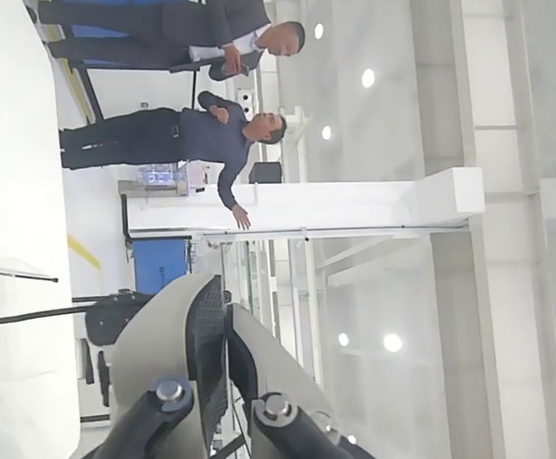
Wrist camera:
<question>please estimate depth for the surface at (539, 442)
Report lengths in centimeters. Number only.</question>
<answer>260.0</answer>
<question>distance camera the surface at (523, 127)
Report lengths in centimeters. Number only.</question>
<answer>298.1</answer>
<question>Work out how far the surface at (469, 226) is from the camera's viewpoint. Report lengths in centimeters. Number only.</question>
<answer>302.3</answer>
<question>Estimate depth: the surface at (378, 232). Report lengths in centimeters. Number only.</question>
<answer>309.3</answer>
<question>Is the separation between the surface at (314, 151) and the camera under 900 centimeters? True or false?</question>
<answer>true</answer>
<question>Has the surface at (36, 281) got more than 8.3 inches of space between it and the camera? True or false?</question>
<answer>true</answer>
